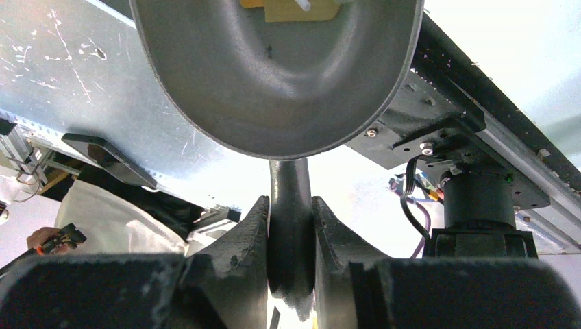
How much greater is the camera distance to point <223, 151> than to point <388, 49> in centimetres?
32.6 centimeters
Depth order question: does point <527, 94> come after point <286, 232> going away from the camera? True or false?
true
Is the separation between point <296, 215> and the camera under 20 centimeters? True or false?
true
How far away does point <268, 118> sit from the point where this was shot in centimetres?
11.2 centimeters
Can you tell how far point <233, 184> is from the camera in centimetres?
51.5 centimeters
